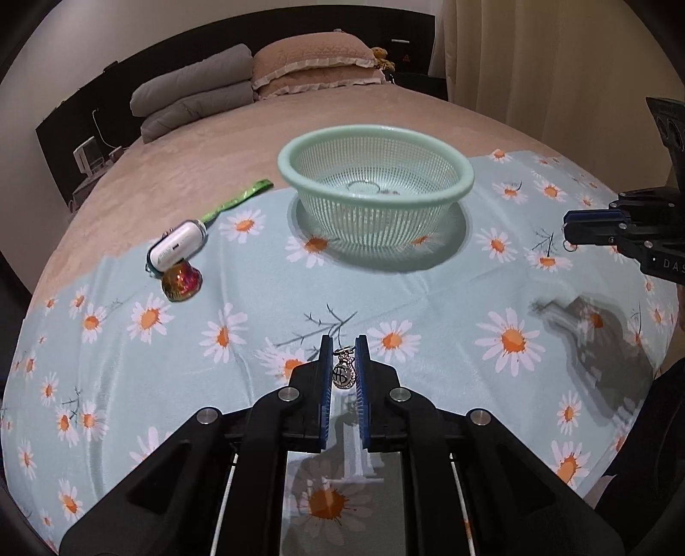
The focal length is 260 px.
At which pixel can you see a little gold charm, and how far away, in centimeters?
(343, 375), 11.6 centimeters

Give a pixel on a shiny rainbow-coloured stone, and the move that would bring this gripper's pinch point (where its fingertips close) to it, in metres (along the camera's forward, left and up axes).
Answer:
(181, 281), offset (0.104, 0.164, 0.031)

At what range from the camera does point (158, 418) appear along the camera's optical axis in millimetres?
151

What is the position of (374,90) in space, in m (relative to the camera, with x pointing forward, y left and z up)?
(0.945, -0.142, 0.828)

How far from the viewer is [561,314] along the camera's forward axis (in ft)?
0.642

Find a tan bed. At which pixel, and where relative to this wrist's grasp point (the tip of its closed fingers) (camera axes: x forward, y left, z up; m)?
(385, 116), offset (0.480, -0.119, 0.473)

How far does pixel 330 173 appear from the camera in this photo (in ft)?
1.133

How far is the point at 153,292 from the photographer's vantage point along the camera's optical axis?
24.5 centimetres

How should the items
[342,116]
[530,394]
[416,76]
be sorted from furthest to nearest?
[416,76]
[342,116]
[530,394]

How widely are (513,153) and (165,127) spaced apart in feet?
4.491

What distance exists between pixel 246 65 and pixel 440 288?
4.380 feet

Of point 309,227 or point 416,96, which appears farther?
point 416,96

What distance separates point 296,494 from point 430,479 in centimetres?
12.9

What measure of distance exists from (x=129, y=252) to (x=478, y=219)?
19.17 inches

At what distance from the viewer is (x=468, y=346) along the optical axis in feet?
0.623

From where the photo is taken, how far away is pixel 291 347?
199 millimetres

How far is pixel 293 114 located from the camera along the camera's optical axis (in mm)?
688

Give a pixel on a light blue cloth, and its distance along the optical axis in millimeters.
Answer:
(428, 300), 224 millimeters

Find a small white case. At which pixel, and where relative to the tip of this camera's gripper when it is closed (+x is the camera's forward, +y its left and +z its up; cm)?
(177, 247), offset (13.2, 19.2, 7.0)

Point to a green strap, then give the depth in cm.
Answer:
(238,201), 32.9 cm

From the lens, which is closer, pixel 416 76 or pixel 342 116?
pixel 342 116

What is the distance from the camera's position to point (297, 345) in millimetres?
201

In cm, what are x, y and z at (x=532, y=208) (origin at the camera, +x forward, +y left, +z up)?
(30.8, -28.4, 10.4)
